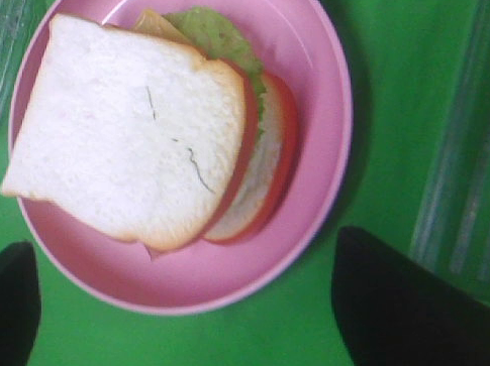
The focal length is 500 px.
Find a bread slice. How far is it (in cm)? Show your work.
Pixel: (136, 137)
Opposite edges: (106, 233), (165, 39)
Size in the image = sqrt((165 - 106)**2 + (233 - 39)**2) = 203 px
Actual size ~ 10.4 cm
Depth = focal length * actual size / size in the image = 500 * 10.4 / 203 = 25.6 cm
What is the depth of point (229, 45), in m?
0.269
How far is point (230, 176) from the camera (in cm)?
23.5
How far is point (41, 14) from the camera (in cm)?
36.8
